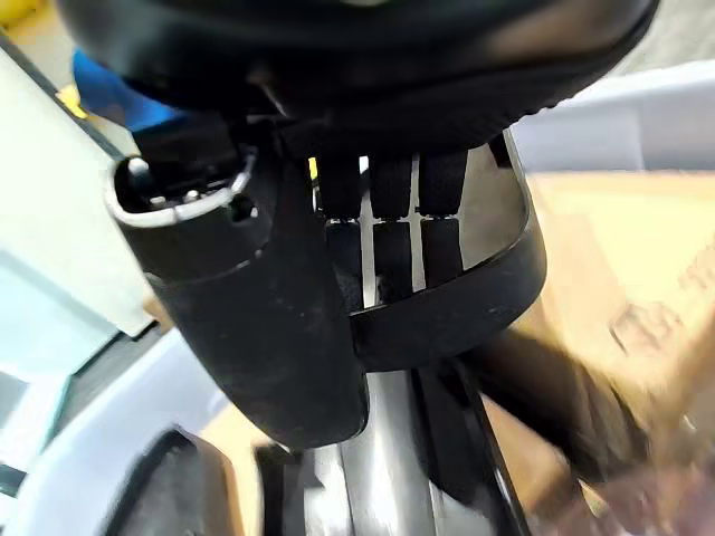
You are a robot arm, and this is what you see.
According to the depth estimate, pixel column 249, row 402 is 3 inches from the camera.
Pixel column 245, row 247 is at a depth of 2 inches.
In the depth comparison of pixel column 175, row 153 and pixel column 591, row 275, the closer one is pixel column 175, row 153.
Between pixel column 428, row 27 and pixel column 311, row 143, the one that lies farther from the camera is pixel column 311, row 143.
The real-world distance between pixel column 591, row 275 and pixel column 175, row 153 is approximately 8 inches.
